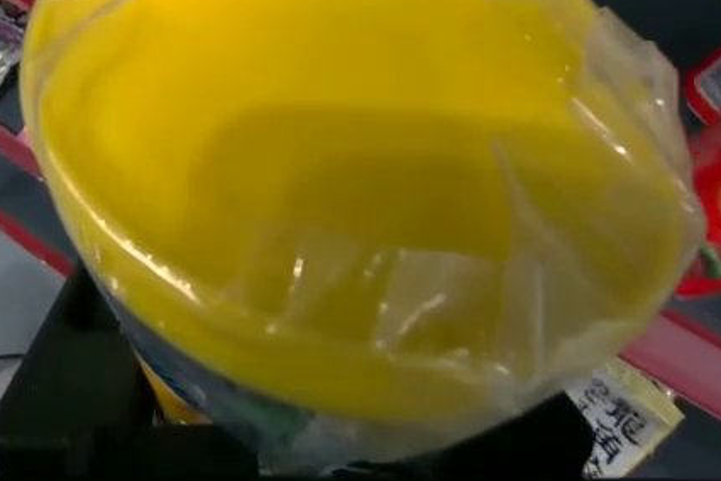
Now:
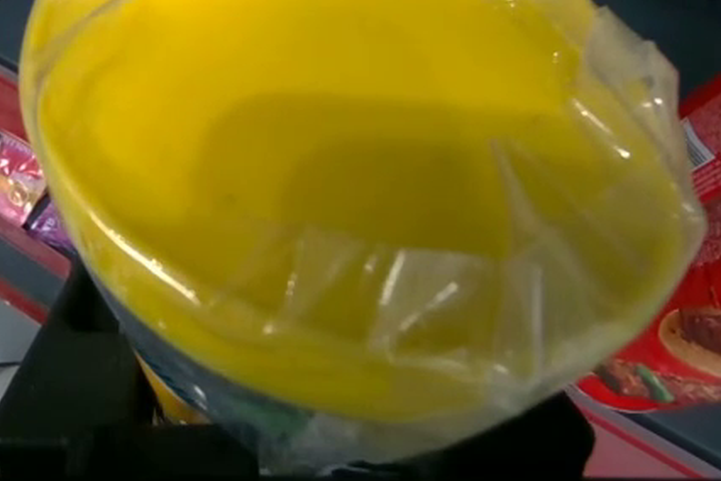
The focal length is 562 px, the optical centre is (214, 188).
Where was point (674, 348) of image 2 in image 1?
out of view
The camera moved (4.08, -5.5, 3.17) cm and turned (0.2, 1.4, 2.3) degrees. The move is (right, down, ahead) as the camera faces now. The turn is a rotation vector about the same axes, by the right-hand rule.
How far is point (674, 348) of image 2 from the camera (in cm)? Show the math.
In image 1: out of view, so can't triangulate
Estimated depth ≈ 20.7 cm
